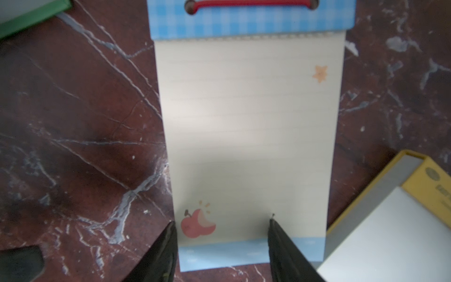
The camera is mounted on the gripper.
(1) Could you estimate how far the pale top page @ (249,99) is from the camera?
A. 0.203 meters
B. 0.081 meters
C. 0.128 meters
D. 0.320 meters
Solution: B. 0.081 meters
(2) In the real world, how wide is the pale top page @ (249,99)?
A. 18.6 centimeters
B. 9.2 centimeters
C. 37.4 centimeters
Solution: B. 9.2 centimeters
